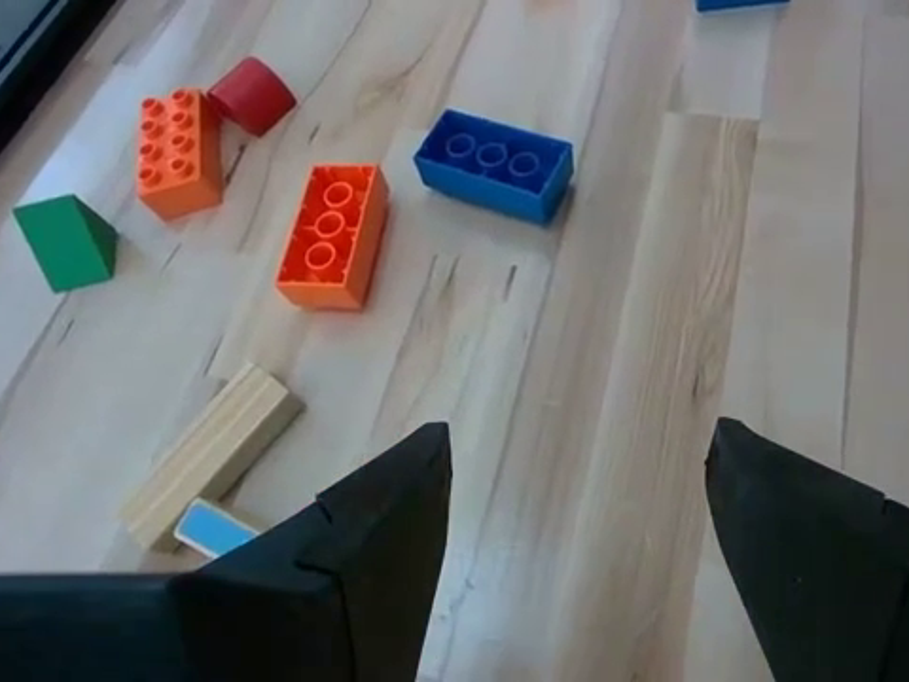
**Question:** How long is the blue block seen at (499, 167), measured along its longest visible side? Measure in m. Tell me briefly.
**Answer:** The longest visible dimension of the blue block seen at (499, 167) is 0.07 m.

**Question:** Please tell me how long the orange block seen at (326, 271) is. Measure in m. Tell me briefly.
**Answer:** Physically, the orange block seen at (326, 271) is about 0.07 m in length.

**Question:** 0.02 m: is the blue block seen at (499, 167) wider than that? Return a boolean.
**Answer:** true

